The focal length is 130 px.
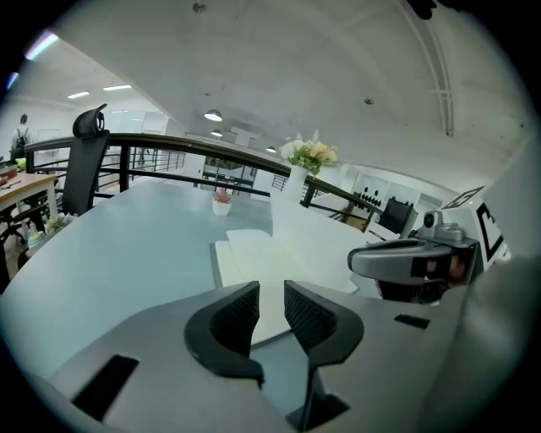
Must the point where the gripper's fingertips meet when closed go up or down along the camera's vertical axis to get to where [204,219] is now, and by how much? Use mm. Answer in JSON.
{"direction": "up", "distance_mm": 47}

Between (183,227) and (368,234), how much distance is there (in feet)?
5.58

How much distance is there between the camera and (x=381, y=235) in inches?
44.72

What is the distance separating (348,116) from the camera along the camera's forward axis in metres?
2.86

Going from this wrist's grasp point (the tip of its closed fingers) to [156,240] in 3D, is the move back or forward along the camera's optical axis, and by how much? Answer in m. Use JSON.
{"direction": "forward", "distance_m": 0.100}

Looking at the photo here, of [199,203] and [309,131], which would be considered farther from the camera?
[309,131]

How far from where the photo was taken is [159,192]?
1.386 feet

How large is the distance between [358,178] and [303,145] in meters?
5.89

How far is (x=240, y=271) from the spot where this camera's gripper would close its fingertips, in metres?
0.13

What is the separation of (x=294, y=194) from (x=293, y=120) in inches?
198.23

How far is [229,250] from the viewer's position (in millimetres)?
264

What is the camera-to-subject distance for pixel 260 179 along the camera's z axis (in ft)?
21.44

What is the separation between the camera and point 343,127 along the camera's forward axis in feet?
11.23

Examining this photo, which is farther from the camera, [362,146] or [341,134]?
[341,134]

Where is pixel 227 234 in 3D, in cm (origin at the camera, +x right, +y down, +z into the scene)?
(-11.2, 4.5, 31.9)

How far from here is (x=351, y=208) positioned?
3449 millimetres

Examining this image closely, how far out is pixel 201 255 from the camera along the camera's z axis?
226 millimetres

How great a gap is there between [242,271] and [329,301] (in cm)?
18.4

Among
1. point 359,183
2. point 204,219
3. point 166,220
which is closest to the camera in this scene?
point 166,220

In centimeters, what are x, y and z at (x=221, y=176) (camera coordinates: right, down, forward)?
(-260.9, -214.2, 621.5)

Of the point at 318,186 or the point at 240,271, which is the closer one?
the point at 240,271

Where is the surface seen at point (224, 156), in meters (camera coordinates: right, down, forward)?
(-0.290, -0.376, 0.723)

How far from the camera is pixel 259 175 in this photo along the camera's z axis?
21.254 ft

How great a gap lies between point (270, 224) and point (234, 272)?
0.924ft

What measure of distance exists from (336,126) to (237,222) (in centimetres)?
508.4

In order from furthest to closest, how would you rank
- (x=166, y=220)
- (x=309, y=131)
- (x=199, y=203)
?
1. (x=309, y=131)
2. (x=199, y=203)
3. (x=166, y=220)

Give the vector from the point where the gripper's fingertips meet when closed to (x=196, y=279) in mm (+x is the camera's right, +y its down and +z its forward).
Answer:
(-128, 47, 67)
